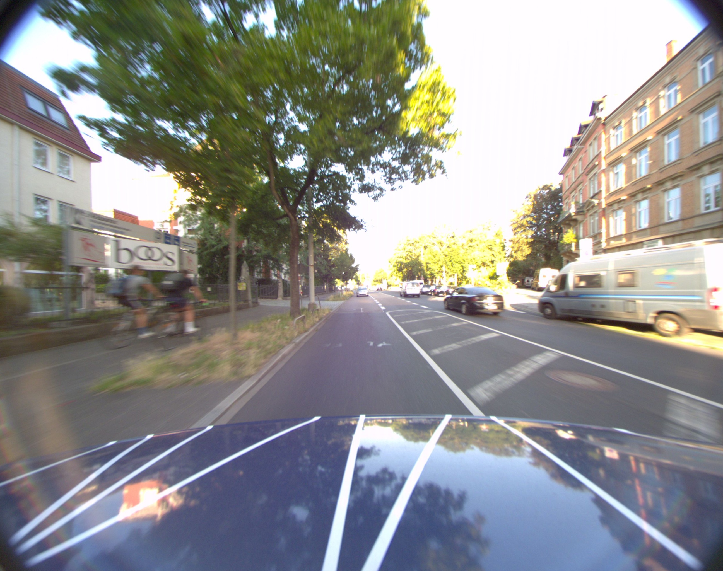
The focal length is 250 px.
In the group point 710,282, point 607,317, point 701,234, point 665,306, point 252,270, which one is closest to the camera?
point 710,282

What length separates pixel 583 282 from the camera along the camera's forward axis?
965cm

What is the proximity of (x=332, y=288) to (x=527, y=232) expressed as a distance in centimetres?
3796

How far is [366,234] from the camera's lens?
12325 mm

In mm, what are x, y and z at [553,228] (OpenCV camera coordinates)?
(28721, -8975, 38306)

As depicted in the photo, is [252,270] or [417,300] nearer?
[417,300]

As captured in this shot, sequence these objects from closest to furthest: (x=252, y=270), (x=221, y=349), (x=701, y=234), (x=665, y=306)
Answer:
(x=221, y=349), (x=665, y=306), (x=701, y=234), (x=252, y=270)

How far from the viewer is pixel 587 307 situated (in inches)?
364

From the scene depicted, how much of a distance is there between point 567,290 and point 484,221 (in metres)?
61.5

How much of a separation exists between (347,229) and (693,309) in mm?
11030

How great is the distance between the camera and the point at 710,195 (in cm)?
1487

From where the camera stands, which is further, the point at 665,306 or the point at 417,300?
the point at 417,300

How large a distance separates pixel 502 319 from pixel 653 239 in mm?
17095

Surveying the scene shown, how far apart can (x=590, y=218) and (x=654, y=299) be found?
25.3 metres

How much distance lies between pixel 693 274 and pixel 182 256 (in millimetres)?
17450

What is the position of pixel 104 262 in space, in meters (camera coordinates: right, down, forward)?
(-8.26, -0.82, 8.11)

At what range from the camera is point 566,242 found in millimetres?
28595

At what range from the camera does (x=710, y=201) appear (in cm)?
1485

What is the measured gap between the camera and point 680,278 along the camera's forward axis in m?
6.66

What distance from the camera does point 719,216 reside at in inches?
563

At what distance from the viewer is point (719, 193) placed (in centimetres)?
1432

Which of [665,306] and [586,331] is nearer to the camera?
[665,306]

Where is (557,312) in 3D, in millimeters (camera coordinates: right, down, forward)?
(8099, 1022, 10569)
